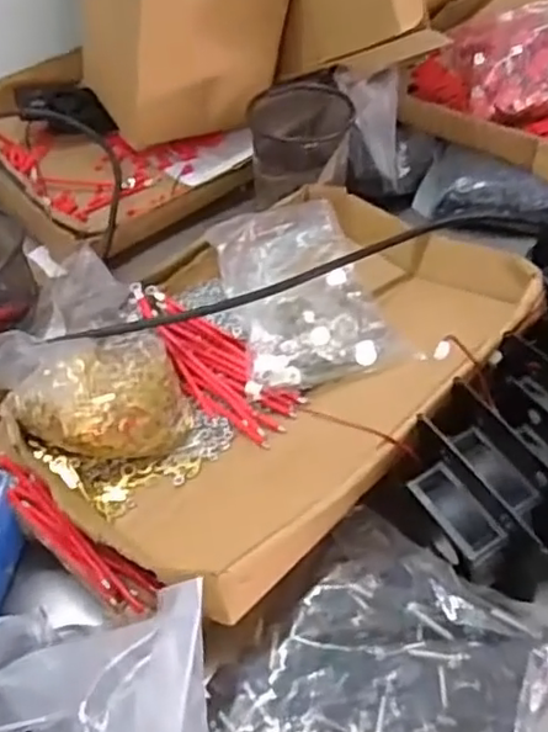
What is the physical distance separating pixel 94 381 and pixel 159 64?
32.0cm

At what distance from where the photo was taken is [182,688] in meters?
0.263

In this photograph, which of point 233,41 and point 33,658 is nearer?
point 33,658

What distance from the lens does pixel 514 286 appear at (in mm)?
519

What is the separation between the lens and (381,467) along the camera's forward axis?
1.332ft

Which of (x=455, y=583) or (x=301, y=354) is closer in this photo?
(x=455, y=583)

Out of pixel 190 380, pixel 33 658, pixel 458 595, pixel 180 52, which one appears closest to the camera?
pixel 33 658

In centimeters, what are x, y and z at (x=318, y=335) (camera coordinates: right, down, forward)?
(3.2, -2.2, 53.4)

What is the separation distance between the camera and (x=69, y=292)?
0.519m

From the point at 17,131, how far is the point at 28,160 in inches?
2.17

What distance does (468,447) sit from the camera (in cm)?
43.0

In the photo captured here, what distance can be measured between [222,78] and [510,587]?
499 mm

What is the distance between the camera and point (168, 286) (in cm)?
56.1

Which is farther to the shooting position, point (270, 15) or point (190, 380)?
point (270, 15)

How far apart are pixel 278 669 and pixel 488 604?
118 mm

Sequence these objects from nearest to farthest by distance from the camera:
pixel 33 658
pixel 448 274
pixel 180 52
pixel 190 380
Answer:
pixel 33 658 < pixel 190 380 < pixel 448 274 < pixel 180 52

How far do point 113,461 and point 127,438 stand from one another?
0.026 m

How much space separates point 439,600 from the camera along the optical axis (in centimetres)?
40.5

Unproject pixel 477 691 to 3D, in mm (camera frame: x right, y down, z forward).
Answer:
(101, 163, 373)

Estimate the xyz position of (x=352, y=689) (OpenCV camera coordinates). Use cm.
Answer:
(4.0, 16.6, 38.2)

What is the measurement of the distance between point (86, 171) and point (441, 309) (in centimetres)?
37.4

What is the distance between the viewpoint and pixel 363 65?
26.89 inches

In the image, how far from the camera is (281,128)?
2.040ft
